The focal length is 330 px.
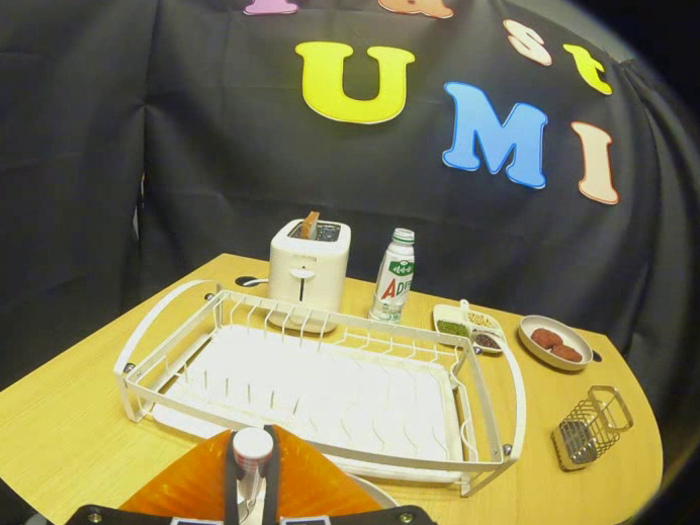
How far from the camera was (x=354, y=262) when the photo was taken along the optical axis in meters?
0.910

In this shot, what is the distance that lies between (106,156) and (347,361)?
823 mm

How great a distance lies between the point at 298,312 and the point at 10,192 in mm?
691

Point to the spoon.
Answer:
(252,451)

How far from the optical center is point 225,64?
749 millimetres

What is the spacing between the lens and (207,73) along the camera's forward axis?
0.753 metres

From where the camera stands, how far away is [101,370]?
0.315m

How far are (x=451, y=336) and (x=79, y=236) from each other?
0.855m

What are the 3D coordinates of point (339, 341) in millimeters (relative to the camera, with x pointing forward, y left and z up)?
(490, 13, -135)

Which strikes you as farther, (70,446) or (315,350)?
(315,350)

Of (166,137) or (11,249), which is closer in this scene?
(11,249)

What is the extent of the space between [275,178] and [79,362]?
689 mm

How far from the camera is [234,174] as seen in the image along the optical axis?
0.835m

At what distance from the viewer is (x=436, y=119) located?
2.685 feet

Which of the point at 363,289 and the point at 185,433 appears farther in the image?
the point at 363,289

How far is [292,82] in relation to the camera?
2.554 feet

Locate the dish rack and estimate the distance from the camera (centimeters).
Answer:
(330, 396), 36.8 centimeters

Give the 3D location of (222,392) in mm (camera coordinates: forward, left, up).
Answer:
(334, 143, -173)

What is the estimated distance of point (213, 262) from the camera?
0.805m
